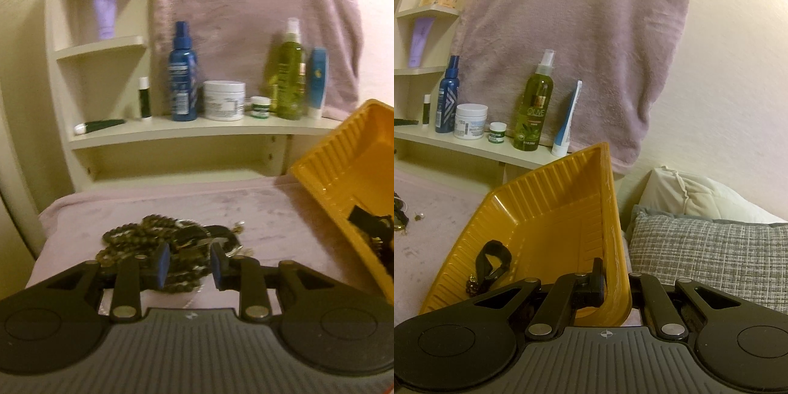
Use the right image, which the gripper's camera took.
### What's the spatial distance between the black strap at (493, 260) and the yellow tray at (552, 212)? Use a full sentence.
The real-world distance between the black strap at (493, 260) and the yellow tray at (552, 212) is approximately 0.112 metres.

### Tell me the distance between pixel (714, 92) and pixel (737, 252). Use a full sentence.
The Euclidean distance from pixel (714, 92) to pixel (737, 252) measures 0.338 metres.

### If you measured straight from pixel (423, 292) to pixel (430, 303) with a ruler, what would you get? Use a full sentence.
The distance from pixel (423, 292) to pixel (430, 303) is 0.088 metres.

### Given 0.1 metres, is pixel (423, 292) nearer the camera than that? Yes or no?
No.

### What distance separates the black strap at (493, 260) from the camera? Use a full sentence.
Looking through the camera, the black strap at (493, 260) is about 0.230 metres away.

